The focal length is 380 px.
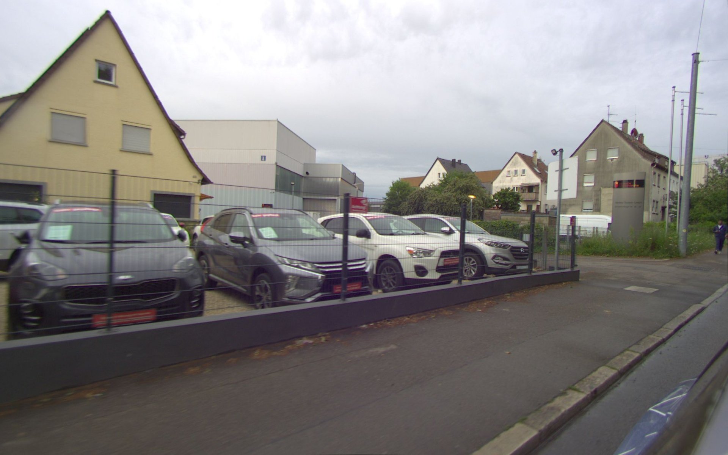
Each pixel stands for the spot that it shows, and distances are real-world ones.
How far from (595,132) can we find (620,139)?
2.79 metres

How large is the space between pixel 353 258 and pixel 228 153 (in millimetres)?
41863

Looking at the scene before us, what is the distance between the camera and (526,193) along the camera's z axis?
190ft

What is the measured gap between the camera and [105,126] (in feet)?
56.6

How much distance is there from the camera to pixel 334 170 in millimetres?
52616

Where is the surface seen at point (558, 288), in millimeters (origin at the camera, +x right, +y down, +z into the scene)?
(4137, 1300, 7816)

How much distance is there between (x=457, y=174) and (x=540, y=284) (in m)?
50.3

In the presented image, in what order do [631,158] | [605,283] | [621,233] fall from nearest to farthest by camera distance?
[605,283]
[621,233]
[631,158]

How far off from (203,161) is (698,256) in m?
43.5

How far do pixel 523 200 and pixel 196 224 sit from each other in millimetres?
50802

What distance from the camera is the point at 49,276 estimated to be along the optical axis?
11.5ft

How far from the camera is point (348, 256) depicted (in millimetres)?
5595

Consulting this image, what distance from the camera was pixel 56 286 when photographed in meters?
3.13

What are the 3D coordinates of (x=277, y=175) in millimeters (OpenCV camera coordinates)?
(-9441, -5270, 43589)

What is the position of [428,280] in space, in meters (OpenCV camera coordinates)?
(1.27, 1.01, 6.92)

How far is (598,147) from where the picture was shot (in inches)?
1659

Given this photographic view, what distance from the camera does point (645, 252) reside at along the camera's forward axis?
1688 centimetres

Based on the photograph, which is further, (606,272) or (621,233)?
(621,233)

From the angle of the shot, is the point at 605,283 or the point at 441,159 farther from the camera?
the point at 441,159

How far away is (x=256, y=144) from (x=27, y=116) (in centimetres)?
2771

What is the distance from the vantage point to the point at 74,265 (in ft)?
11.8

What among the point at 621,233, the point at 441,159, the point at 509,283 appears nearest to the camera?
the point at 509,283
